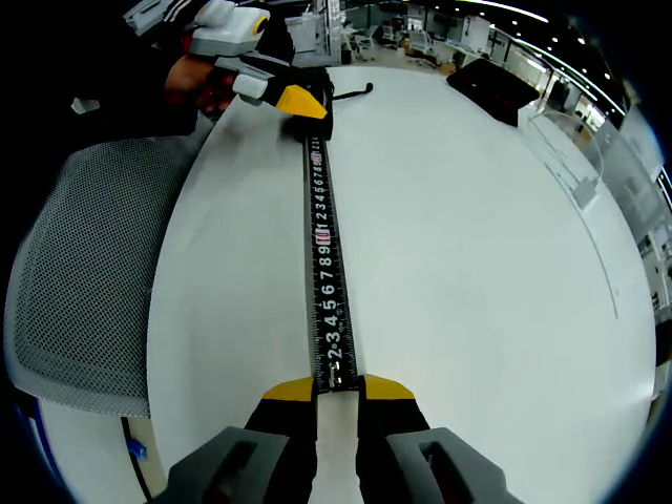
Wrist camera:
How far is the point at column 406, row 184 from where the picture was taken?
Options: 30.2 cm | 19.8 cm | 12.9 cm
19.8 cm
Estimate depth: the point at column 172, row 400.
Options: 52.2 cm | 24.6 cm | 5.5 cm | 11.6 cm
11.6 cm
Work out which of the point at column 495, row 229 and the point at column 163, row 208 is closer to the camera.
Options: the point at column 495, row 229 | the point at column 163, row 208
the point at column 495, row 229
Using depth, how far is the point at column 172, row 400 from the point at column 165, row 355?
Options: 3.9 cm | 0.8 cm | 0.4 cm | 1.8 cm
3.9 cm
